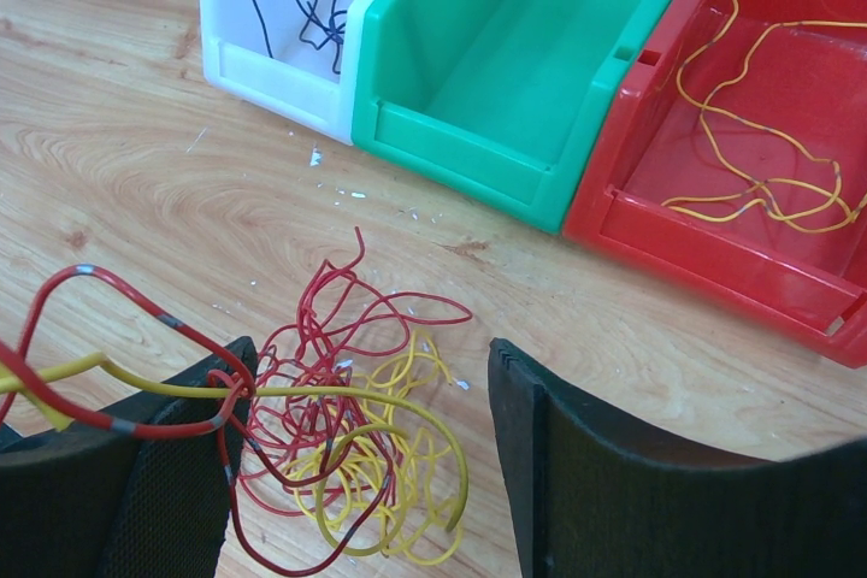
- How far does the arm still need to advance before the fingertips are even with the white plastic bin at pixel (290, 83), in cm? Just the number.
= 19.2
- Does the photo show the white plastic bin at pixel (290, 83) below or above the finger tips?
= Above.
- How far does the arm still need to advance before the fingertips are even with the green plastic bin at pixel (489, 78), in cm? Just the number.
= 20.9
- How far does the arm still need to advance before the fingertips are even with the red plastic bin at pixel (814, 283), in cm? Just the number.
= 4.1
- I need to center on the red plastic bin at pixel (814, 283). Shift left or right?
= right
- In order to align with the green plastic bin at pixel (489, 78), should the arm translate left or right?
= right
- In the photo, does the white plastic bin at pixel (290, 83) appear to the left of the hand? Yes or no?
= Yes.
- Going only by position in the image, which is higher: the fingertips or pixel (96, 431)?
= The fingertips.
